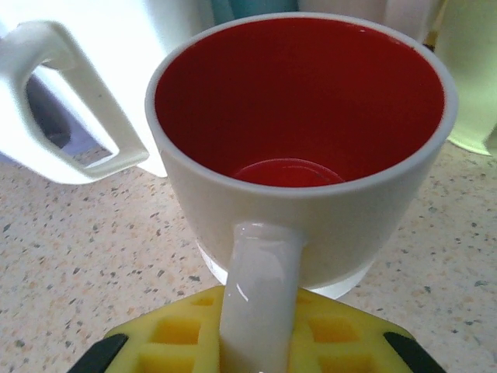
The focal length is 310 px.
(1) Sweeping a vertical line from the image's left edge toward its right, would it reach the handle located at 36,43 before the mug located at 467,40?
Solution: Yes.
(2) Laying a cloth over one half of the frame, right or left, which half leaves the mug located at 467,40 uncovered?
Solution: Left.
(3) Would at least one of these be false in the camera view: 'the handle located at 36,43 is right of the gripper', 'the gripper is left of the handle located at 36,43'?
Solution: Yes.
